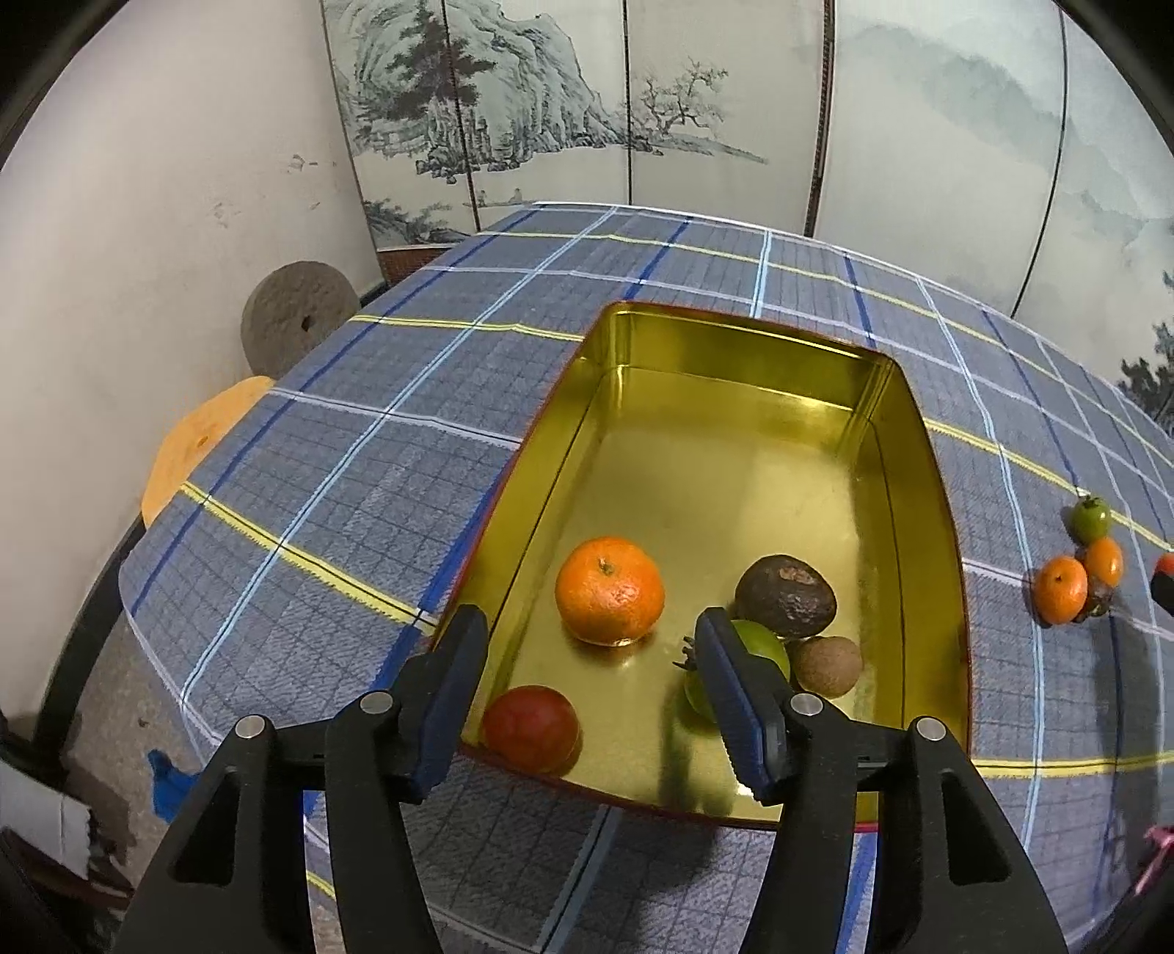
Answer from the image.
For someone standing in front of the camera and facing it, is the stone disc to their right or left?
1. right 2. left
1
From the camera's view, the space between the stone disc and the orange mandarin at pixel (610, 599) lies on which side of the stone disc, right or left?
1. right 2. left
1
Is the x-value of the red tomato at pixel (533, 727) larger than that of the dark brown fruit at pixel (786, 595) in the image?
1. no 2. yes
1
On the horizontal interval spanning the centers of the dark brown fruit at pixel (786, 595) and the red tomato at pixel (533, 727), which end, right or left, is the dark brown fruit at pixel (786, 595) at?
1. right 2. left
1
